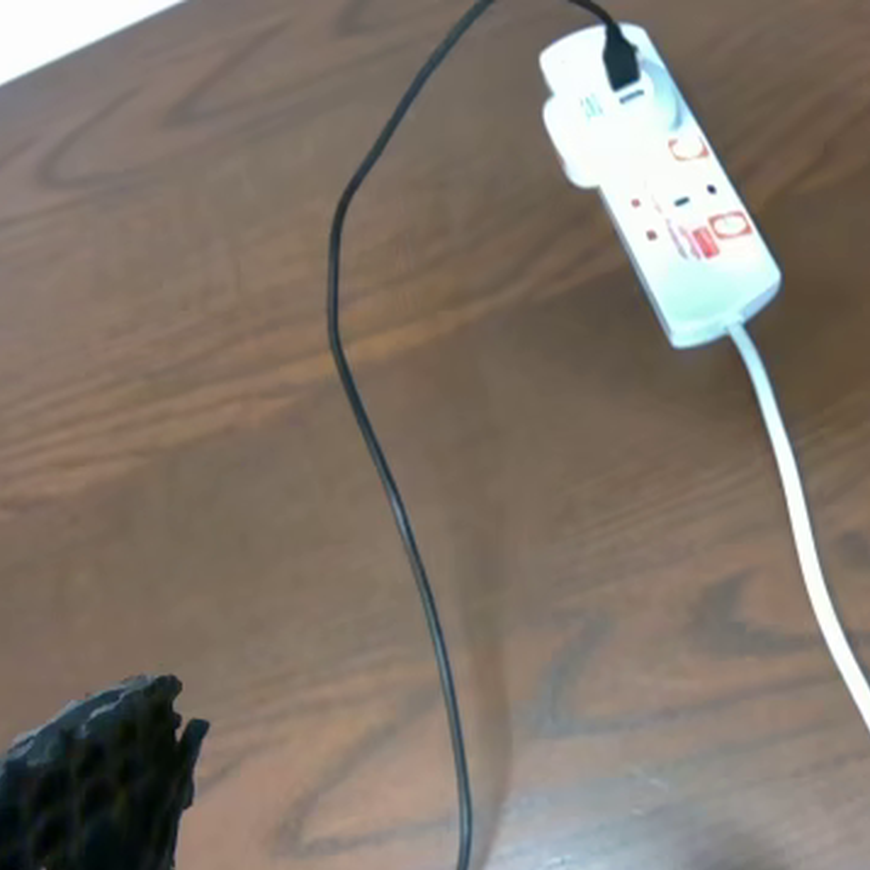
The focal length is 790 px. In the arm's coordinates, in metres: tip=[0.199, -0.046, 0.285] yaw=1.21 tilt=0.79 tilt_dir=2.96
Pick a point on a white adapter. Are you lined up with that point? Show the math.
White adapter: pixel (630, 142)
Going straight down, the gripper lands at: (662, 719)
Offset right in the image ~ 0.000 m
Offset up in the image ~ 0.284 m
Image right, in the arm's axes = (cos(yaw), sin(yaw)) = (cos(1.21), sin(1.21)) = (0.353, 0.936)
Image up, in the arm's axes = (-sin(yaw), cos(yaw)) = (-0.936, 0.353)
Move = offset right * image right + offset up * image up = 0.000 * (0.353, 0.936) + 0.284 * (-0.936, 0.353) = (-0.266, 0.100) m
New position = tip + move = (0.199, -0.046) + (-0.266, 0.100) = (-0.067, 0.054) m
Length of the move = sqrt((-0.266)**2 + 0.100**2) = 0.284 m
Lined up (within 0.02 m)? 0.284 >= 0.02, so no
